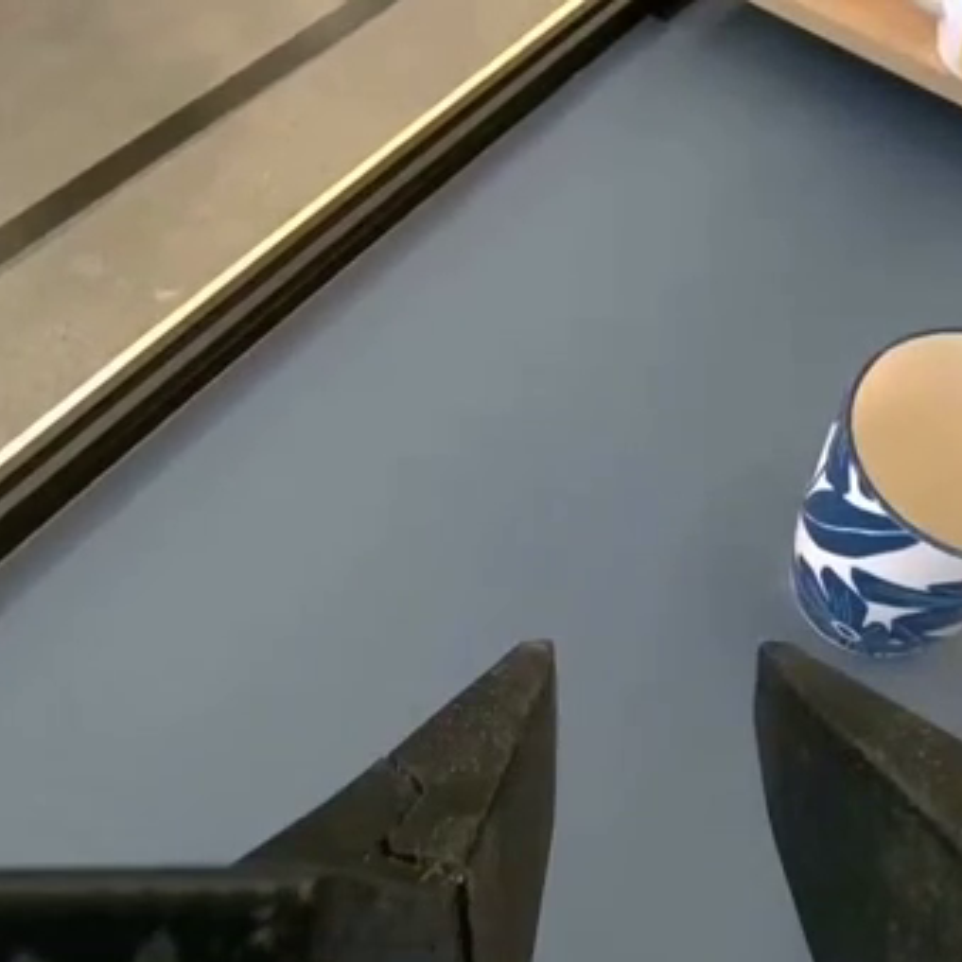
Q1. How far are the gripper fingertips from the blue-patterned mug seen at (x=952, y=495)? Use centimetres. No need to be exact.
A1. 24 cm

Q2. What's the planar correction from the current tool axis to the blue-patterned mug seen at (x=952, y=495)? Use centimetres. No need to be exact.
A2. right by 12 cm / down by 4 cm

